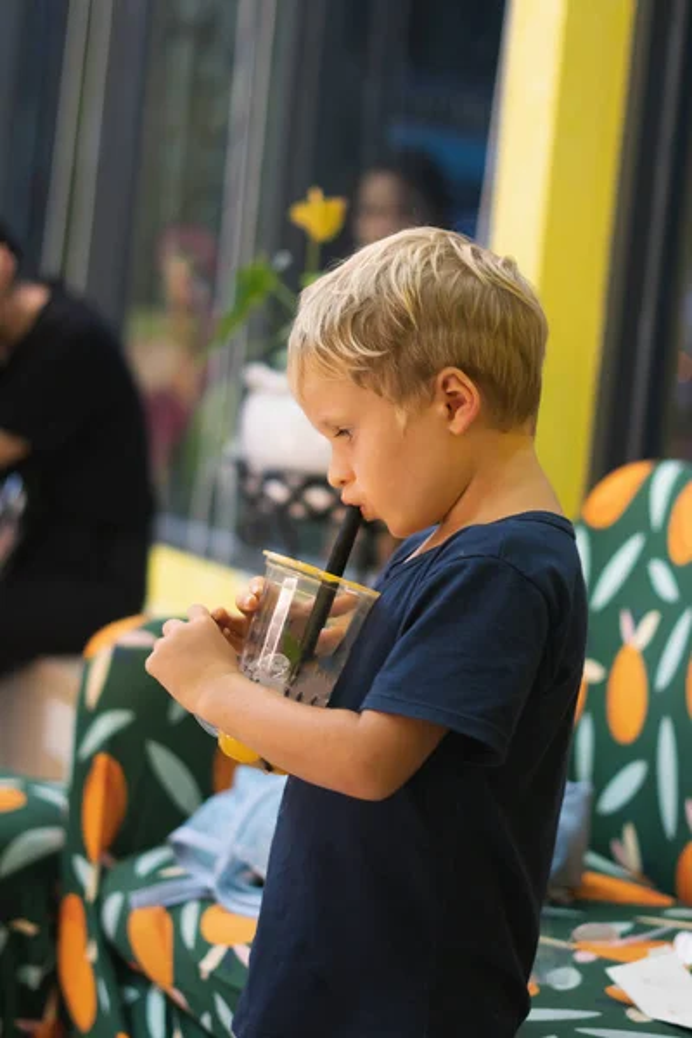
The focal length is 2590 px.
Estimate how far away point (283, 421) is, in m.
3.273
